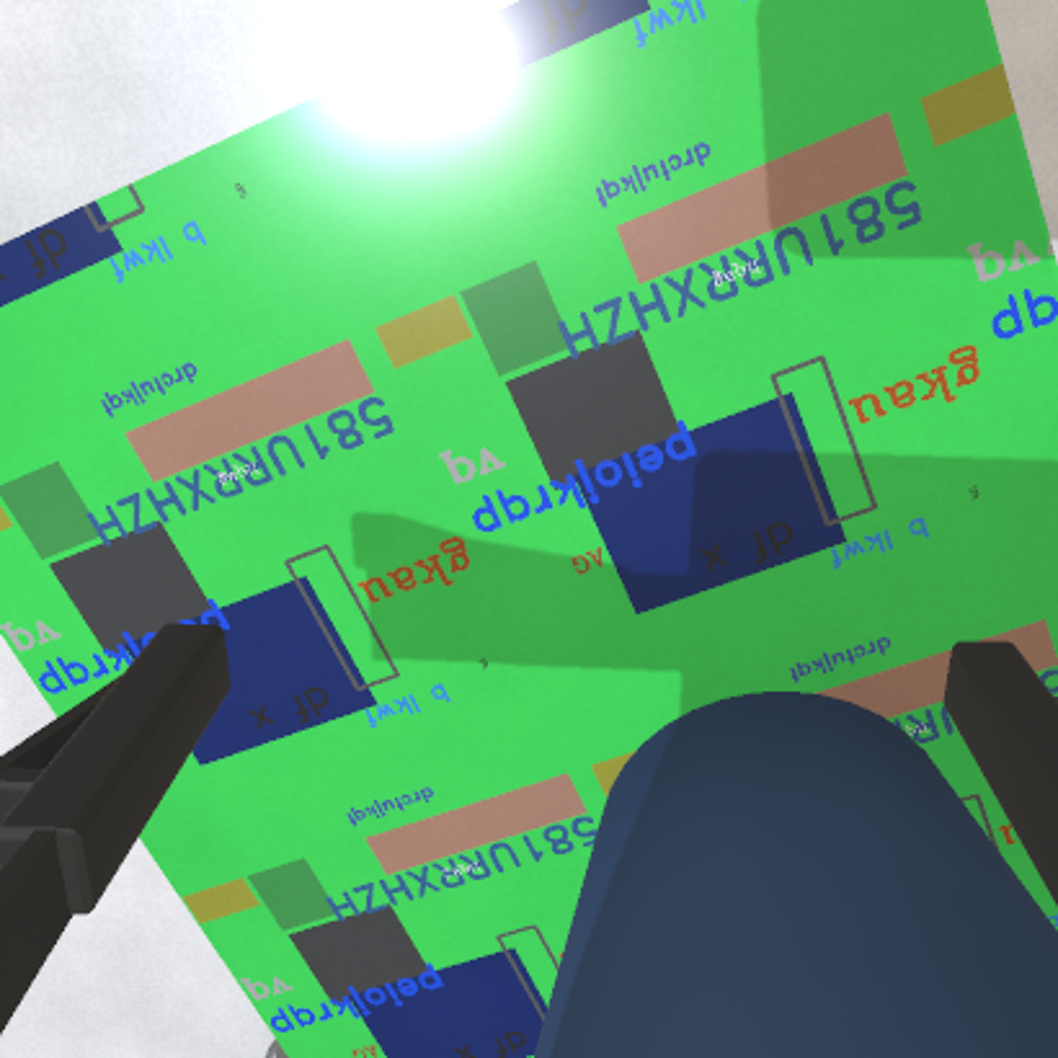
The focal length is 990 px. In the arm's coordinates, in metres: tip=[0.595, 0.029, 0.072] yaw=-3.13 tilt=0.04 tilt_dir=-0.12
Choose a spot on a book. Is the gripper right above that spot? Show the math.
Book: at (543, 442)
Where the gripper would land: (600, 528)
Error right in the picture: about -0.009 m
Error up in the picture: about 0.012 m
Picture right, in the arm's axes = (cos(yaw), sin(yaw)) = (cos(-3.13), sin(-3.13)) = (-1.000, -0.012)
Picture up, in the arm's axes = (-sin(yaw), cos(yaw)) = (0.012, -1.000)
Move = error right * picture right + error up * picture up = -0.009 * (-1.000, -0.012) + 0.012 * (0.012, -1.000) = (0.009, -0.012) m
Target = tip + move = (0.595, 0.029) + (0.009, -0.012) = (0.604, 0.017) m
Length of the move = sqrt(0.009^2 + (-0.012)^2) = 0.015 m
Lined up (within 0.02 m)? 0.015 < 0.02, so yes
